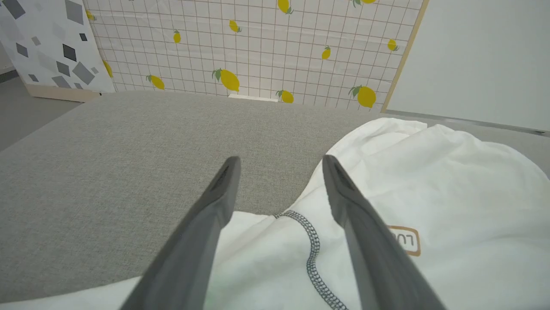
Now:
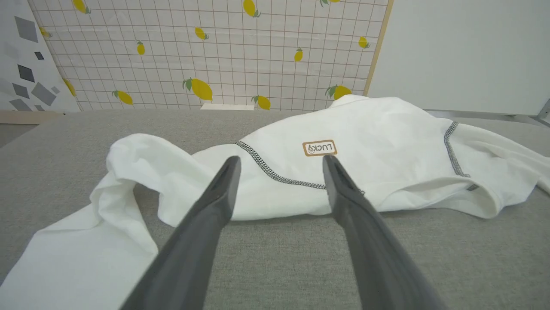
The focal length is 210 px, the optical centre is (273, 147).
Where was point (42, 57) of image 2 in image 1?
[85, 39]
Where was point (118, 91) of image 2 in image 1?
[152, 76]
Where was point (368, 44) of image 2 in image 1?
[396, 47]
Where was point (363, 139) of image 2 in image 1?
[388, 136]
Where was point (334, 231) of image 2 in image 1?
hidden
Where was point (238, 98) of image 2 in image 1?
[263, 91]
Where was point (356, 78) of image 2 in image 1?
[381, 80]
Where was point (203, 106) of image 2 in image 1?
[230, 96]
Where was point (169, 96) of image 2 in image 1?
[199, 84]
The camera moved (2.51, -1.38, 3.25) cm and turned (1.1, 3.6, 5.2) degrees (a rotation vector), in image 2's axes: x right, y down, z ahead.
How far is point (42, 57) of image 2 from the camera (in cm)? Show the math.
Same point in image 1: (85, 39)
Lens distortion: too large to triangulate
Depth: about 77.9 cm
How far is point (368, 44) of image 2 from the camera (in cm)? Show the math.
Same point in image 1: (396, 47)
Lens distortion: small
Corrected for the turn = (396, 47) rotated by (-1.1, -3.6, -5.2) degrees = (369, 45)
Parallax in x = 369 - 368 = 1 px, too small to triangulate
Depth: about 77.4 cm
